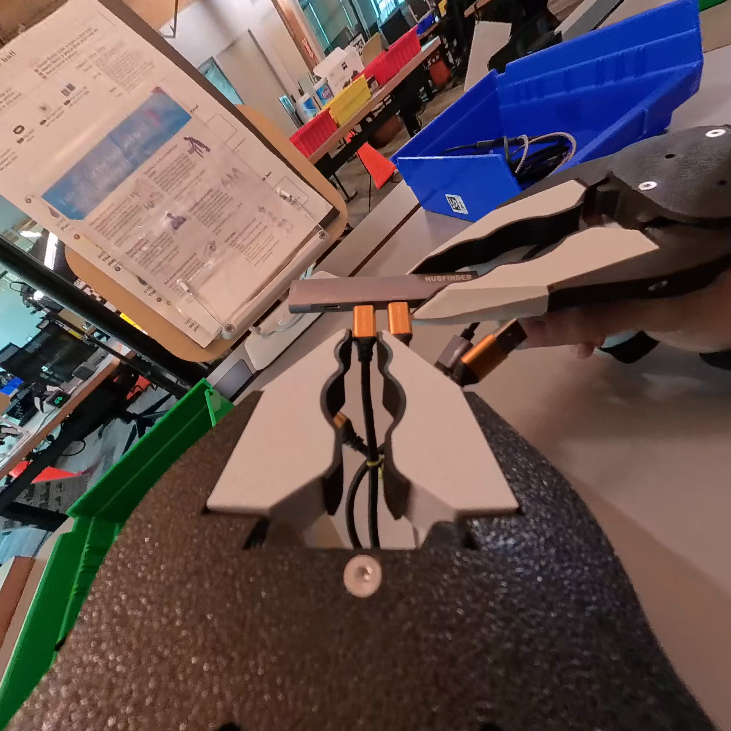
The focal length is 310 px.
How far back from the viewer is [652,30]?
307mm

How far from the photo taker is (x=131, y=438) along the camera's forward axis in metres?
2.488

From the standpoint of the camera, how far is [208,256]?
1.405ft

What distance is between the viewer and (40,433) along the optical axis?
137.3 cm

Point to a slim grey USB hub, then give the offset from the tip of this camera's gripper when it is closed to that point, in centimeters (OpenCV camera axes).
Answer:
(356, 291), offset (-0.5, -2.6, 1.5)

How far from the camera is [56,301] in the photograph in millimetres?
657

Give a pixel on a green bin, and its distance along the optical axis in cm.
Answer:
[138,466], 36.5 cm

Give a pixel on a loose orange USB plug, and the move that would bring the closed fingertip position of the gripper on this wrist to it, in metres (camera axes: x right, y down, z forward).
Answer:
(490, 350), offset (0.056, 0.008, -0.016)

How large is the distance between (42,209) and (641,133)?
690 mm

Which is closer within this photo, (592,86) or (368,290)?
(368,290)

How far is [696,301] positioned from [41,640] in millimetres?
491

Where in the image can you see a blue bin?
(552, 126)

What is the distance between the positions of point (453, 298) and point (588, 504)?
150mm

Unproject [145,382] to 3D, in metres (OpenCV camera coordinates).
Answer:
(-2.113, 0.163, 2.947)

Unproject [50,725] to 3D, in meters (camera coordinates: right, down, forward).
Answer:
(-0.040, 0.045, 0.039)

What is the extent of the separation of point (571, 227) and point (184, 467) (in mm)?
192

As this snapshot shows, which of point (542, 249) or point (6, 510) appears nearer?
point (542, 249)

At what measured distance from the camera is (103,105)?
0.407m

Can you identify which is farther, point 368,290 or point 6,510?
point 6,510

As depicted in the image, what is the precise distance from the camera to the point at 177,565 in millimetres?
55

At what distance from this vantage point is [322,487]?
69 millimetres
